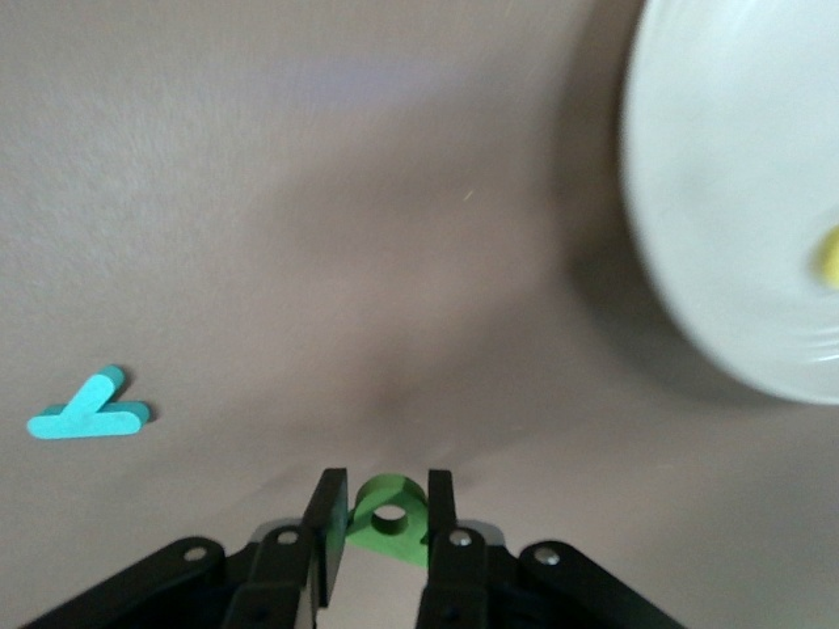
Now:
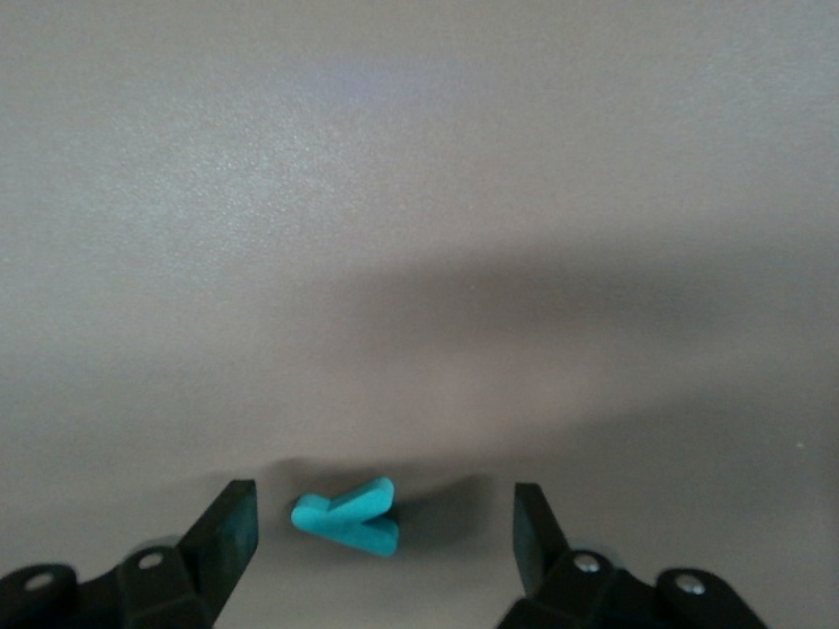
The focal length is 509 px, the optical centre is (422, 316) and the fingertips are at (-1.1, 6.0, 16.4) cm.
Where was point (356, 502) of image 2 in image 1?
[81, 395]
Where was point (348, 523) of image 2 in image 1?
[85, 416]
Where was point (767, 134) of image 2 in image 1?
out of view
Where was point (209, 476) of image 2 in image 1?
out of view
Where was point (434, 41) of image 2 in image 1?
out of view
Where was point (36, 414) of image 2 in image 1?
out of view
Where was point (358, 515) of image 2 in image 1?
[92, 406]
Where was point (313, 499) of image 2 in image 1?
[48, 407]
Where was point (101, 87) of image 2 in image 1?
out of view
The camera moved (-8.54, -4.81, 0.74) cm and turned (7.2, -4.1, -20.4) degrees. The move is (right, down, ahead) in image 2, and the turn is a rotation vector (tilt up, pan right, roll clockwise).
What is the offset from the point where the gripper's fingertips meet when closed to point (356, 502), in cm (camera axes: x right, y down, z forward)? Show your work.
Same point in image 1: (81, 395)
Lens distortion: small
Corrected for the turn = (81, 395) rotated by (-7.2, 4.1, 20.4) degrees = (110, 340)
Disparity in x = 110 - 356 = -246 px
Pixels from centre = 110 - 422 = -312 px
Depth = (focal length * move right - pixels from centre * move ahead) / disparity = (509 * (-8.54) - (-312) * 0.74) / (-246) = (-4346.86 - (-230.88)) / (-246) = -4115.98 / (-246) = 16.7 cm
Right of the camera = (x - centre x) * depth / focal length = (356 - 422) * 16.7 / 509 = -2.2 cm
Down from the camera = (y - centre y) * depth / focal length = (502 - 316) * 16.7 / 509 = 6.1 cm
From the fingertips = (right, down, depth) - fingertips = (-2.2, 6.1, 16.7) - (-1.1, 6.0, 16.4) = (-1.1, 0.1, 0.3) cm
Between the fingers? yes
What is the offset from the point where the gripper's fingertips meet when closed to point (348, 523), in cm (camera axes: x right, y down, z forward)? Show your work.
Same point in image 1: (85, 416)
Lens distortion: small
Corrected for the turn = (85, 416) rotated by (-7.2, 4.1, 20.4) degrees = (105, 361)
Disparity in x = 105 - 348 = -243 px
Pixels from centre = 105 - 422 = -317 px
Depth = (focal length * move right - pixels from centre * move ahead) / disparity = (509 * (-8.54) - (-317) * 0.74) / (-243) = (-4346.86 - (-234.58)) / (-243) = -4112.28 / (-243) = 16.9 cm
Right of the camera = (x - centre x) * depth / focal length = (348 - 422) * 16.9 / 509 = -2.5 cm
Down from the camera = (y - centre y) * depth / focal length = (523 - 316) * 16.9 / 509 = 6.9 cm
From the fingertips = (right, down, depth) - fingertips = (-2.5, 6.9, 16.9) - (-1.1, 6.0, 16.4) = (-1.4, 0.9, 0.5) cm
Between the fingers? maybe
